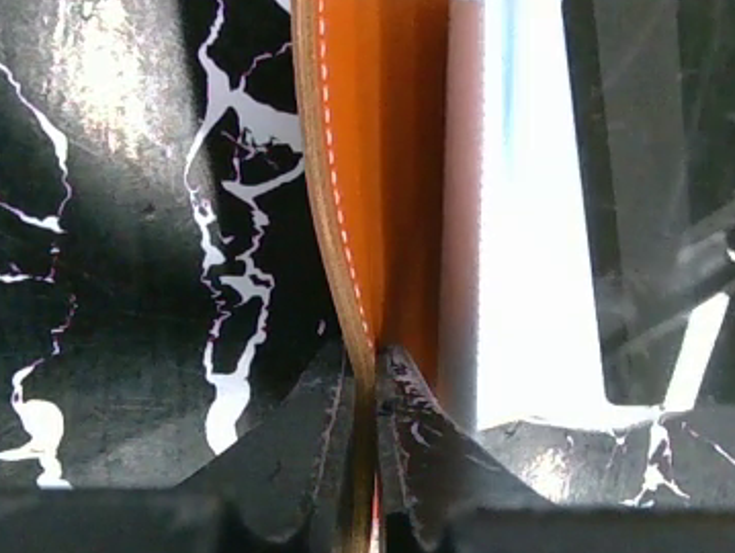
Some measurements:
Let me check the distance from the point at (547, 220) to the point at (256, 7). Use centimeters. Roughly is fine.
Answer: 6
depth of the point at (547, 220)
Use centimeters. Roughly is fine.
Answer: 13
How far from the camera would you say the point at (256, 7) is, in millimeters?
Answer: 129
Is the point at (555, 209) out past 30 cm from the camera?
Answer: no
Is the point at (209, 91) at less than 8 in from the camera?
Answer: yes
